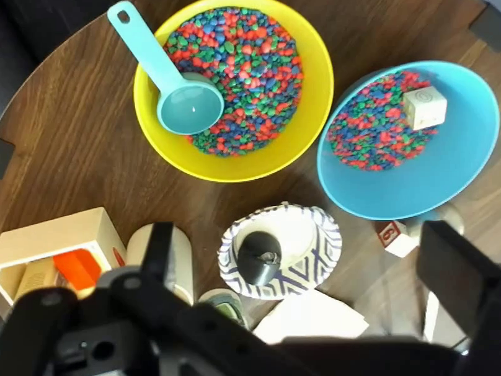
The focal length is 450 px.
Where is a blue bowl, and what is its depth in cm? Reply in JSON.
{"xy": [461, 145], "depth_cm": 46.5}
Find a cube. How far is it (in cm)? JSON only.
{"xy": [397, 240], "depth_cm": 55.2}
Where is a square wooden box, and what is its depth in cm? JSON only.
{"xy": [50, 234], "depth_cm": 51.2}
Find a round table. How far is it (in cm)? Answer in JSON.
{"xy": [81, 139], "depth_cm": 48.2}
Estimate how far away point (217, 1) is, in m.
0.359
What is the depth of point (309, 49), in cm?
39.3
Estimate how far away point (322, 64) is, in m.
0.392
